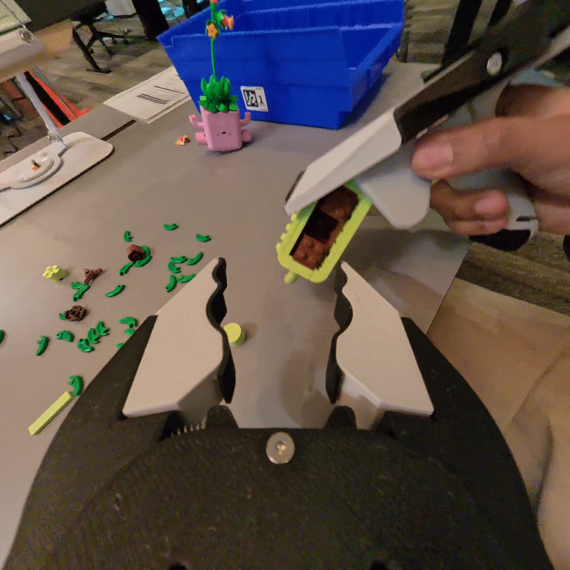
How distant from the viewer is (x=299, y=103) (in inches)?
12.69

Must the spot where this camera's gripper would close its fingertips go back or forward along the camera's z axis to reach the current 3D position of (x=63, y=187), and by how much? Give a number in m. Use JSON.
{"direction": "forward", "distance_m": 0.216}

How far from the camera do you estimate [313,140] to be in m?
0.326

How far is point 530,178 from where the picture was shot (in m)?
0.122

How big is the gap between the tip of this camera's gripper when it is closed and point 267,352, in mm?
75

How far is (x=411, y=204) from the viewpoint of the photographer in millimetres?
131

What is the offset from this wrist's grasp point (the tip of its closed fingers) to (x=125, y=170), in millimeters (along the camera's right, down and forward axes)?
(-245, -161, 214)

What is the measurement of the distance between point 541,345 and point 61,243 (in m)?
0.508

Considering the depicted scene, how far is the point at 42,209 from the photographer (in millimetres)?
345

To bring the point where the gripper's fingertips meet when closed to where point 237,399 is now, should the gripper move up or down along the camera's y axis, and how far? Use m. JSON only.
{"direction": "down", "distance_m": 0.096}

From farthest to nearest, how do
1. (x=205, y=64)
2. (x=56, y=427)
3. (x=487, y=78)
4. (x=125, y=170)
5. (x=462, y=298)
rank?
1. (x=125, y=170)
2. (x=205, y=64)
3. (x=462, y=298)
4. (x=56, y=427)
5. (x=487, y=78)

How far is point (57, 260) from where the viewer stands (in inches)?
11.09

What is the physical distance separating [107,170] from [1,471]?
0.381 m

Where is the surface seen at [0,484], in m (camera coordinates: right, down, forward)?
(-0.197, 0.138, 0.166)

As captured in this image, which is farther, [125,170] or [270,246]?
[125,170]

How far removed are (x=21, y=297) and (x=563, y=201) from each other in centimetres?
46.1

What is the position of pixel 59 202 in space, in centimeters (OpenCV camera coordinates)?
(-32.7, -11.9, 34.8)

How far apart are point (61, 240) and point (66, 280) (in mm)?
79

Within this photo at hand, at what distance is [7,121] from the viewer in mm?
2672

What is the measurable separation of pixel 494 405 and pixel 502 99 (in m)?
0.206

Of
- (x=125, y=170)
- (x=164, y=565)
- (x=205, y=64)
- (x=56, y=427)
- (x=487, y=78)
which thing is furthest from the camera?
(x=125, y=170)

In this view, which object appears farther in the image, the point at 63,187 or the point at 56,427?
the point at 63,187

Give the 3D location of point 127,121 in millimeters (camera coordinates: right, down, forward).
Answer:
(-304, -316, 462)

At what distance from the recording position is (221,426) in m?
0.057

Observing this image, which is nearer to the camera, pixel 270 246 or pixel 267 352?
pixel 267 352

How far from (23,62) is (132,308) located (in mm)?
341

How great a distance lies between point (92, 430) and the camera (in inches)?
2.22
